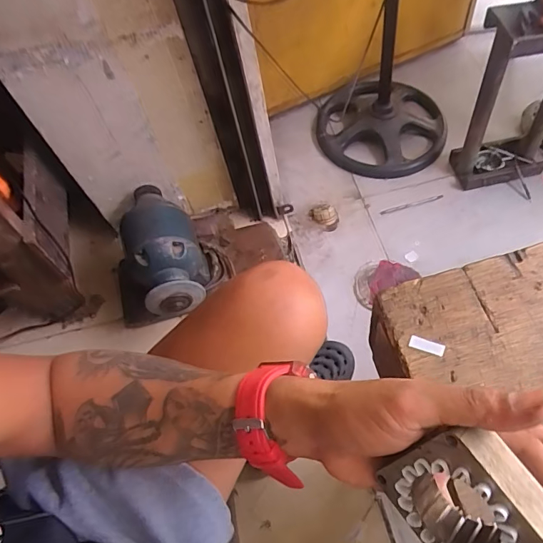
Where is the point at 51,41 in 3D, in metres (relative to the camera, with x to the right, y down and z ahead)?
(-0.331, -0.357, 0.810)

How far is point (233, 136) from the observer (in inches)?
38.65

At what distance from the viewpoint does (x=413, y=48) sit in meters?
1.617

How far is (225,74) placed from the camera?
869 mm

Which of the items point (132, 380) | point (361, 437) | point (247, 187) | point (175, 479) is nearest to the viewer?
point (361, 437)

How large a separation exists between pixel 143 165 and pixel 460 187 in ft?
2.821

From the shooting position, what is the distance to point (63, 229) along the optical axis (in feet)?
3.201

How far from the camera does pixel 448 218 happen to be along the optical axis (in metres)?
1.234

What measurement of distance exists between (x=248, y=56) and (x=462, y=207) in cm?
74.4

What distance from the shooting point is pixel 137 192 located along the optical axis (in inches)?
40.94

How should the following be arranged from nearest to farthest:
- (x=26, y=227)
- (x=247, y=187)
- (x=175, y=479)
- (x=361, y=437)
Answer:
(x=361, y=437)
(x=175, y=479)
(x=26, y=227)
(x=247, y=187)

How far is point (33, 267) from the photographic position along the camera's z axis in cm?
87.3

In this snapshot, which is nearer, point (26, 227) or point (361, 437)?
point (361, 437)

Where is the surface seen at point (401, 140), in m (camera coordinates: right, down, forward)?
(0.428, -0.409, 1.369)

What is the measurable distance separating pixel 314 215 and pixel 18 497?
1.037 meters

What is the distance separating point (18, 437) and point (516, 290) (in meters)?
0.406

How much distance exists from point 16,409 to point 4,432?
0.048ft

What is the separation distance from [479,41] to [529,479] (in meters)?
1.782

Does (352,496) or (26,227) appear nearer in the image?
(352,496)

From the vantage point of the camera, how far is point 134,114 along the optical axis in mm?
922

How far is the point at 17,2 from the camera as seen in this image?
2.524ft

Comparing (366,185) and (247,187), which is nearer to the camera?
(247,187)

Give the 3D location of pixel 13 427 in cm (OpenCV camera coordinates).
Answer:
(-16.0, 10.3, 30.5)
